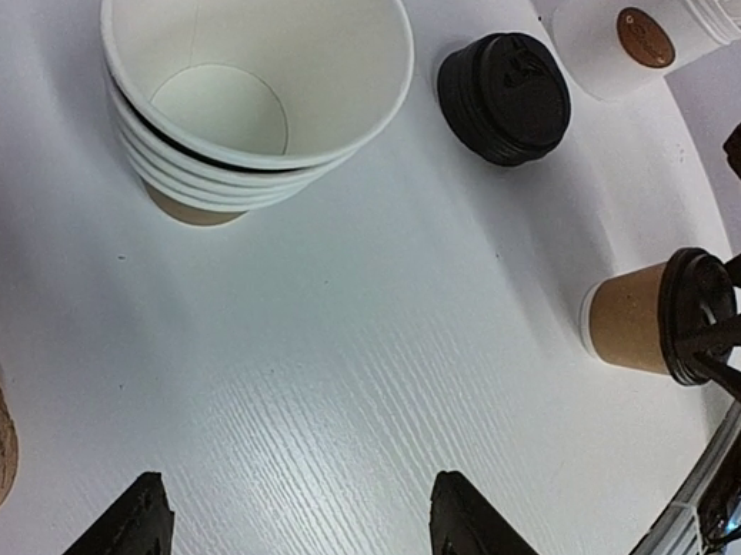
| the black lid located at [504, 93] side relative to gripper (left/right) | Right. |
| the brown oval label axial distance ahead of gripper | 27 cm. |
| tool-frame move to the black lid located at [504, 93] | 13 cm to the right; 6 cm up; 23 cm forward. |
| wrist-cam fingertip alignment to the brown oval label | 26 cm to the right; 11 cm up. |
